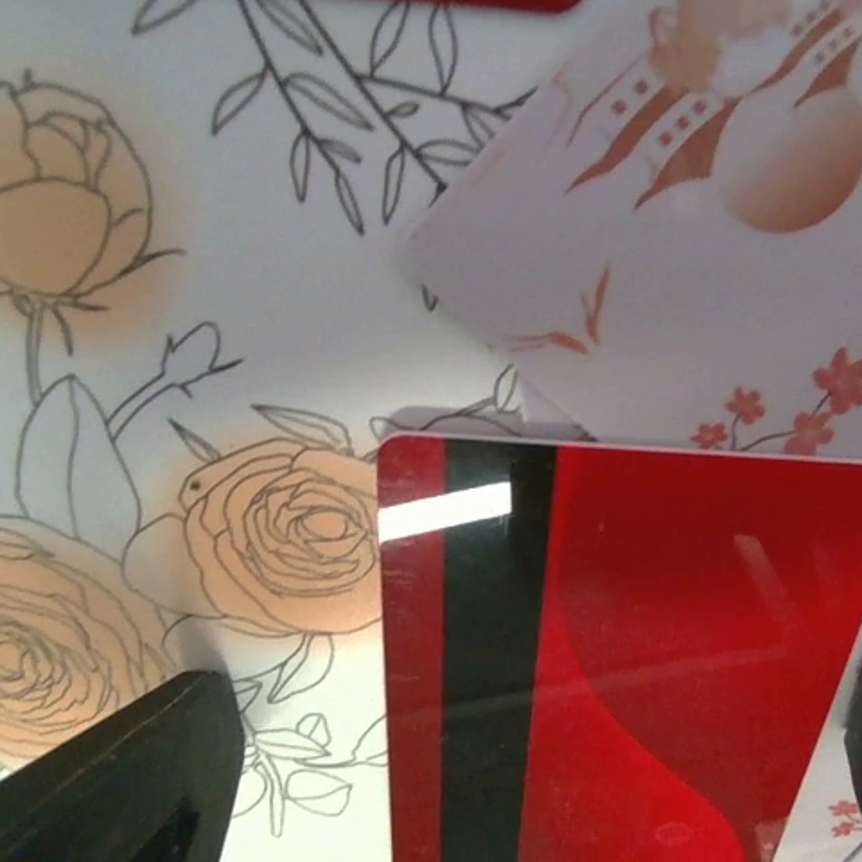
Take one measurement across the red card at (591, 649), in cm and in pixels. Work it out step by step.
True size ≈ 5.5 cm
Endpoints: (384, 647), (849, 653)
Size in pixels = √((849 − 384)² + (653 − 647)²) = 465 px
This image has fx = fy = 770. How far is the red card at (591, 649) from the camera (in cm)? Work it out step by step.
Depth = focal length × true size ÷ size in pixels = 770 × 5.5 ÷ 465 = 9.1 cm
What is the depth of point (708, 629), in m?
0.09
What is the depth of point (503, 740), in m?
0.10
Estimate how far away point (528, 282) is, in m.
0.07
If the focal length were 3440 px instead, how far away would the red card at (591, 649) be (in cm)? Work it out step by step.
Depth = focal length × true size ÷ size in pixels = 3440 × 5.5 ÷ 465 = 40.7 cm
